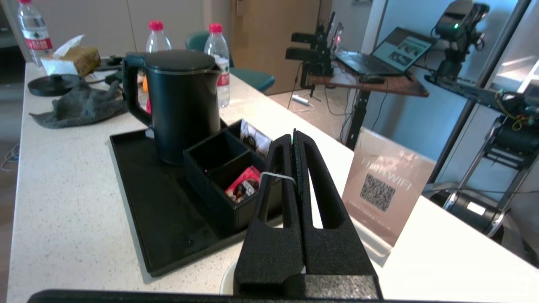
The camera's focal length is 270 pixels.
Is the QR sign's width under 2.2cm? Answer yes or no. No.
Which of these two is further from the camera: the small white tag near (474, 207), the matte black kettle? The small white tag.
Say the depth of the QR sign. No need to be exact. 38cm.
